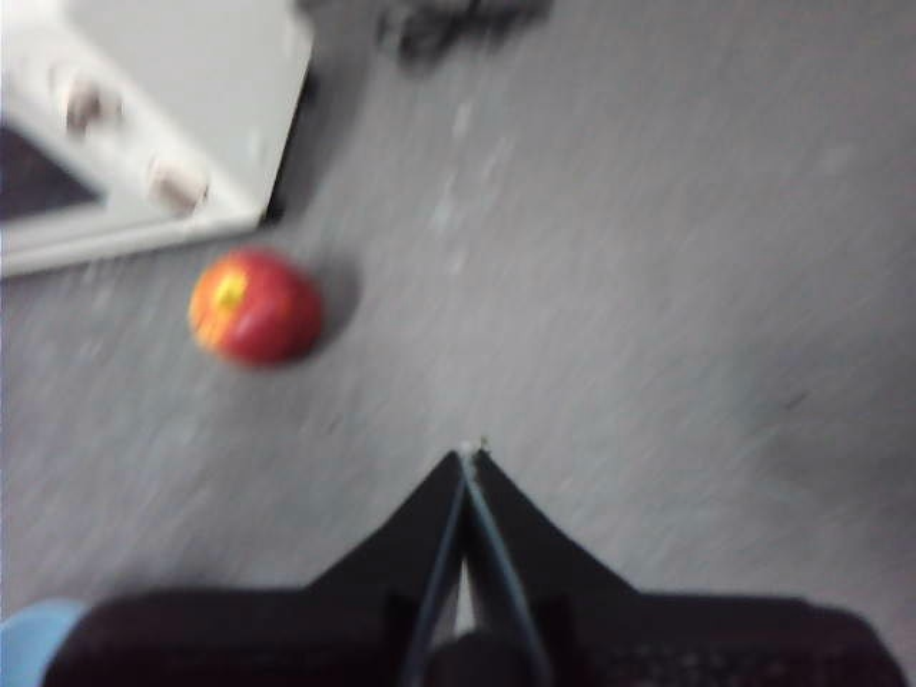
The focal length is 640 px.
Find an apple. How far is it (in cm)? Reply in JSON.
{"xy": [255, 308], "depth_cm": 37.5}
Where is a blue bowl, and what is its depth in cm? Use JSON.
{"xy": [33, 639], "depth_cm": 33.5}
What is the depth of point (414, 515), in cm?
9.8
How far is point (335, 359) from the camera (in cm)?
41.4
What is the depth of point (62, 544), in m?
0.415
